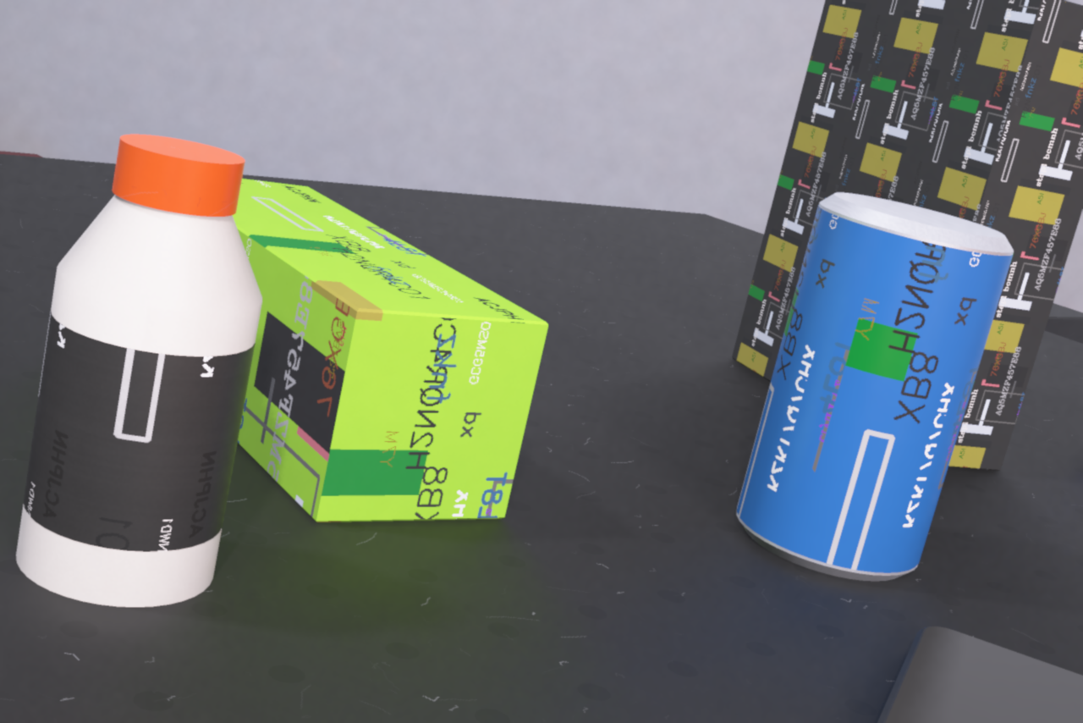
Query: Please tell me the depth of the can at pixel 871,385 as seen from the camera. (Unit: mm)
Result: 476
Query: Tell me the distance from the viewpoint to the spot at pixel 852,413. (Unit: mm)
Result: 479
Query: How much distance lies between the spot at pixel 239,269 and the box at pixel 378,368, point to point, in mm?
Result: 83
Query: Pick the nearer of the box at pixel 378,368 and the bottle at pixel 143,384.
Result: bottle
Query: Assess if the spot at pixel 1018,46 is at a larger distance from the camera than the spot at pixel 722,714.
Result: Yes
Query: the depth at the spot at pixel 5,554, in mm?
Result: 374
